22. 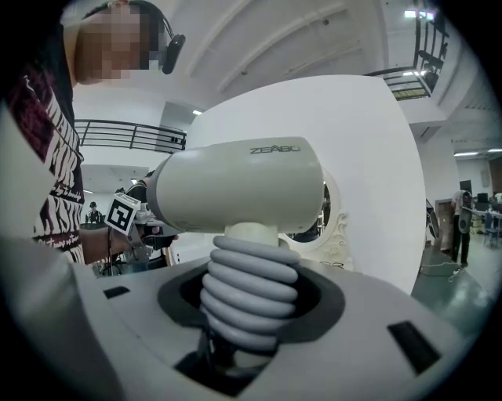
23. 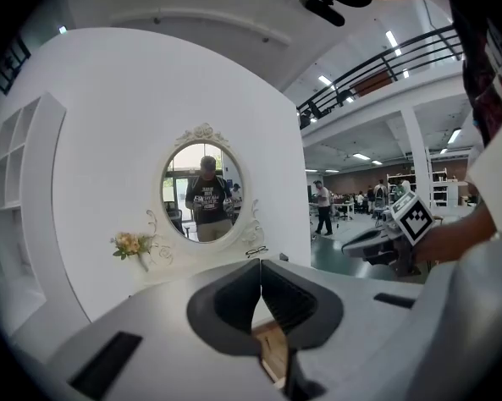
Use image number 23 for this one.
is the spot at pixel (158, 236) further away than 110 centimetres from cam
Nope
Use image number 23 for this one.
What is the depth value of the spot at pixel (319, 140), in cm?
289.6
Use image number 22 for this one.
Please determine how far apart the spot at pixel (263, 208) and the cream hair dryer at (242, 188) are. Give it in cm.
2.0
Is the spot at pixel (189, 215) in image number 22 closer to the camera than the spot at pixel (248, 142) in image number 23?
Yep
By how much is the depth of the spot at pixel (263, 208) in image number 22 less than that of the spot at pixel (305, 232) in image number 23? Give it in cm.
92.1
